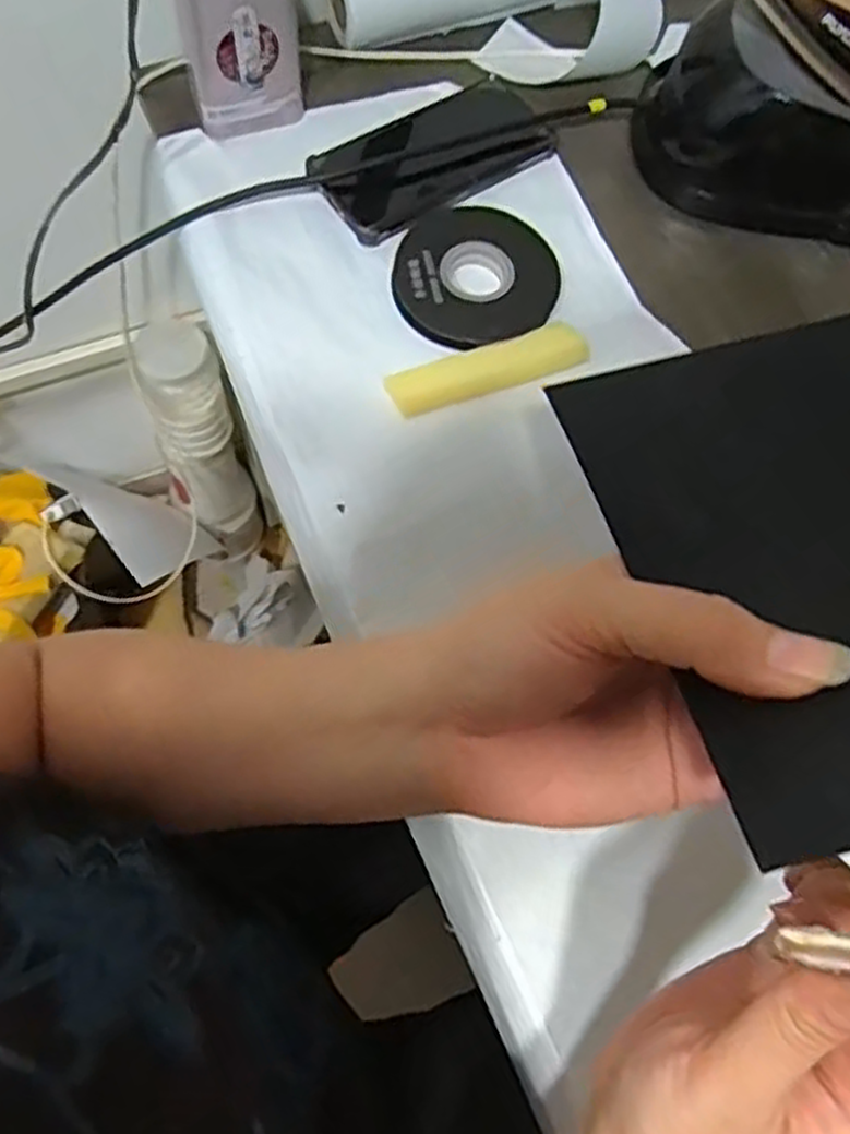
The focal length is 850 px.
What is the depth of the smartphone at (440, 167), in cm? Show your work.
Edges: (333, 209), (532, 107)
Actual size across the view ≈ 15.4 cm
Apparent size = √((532 - 333)² + (209 - 107)²) = 224 px
Depth = focal length × actual size / apparent size = 850 × 15.4 / 224 = 58.4 cm
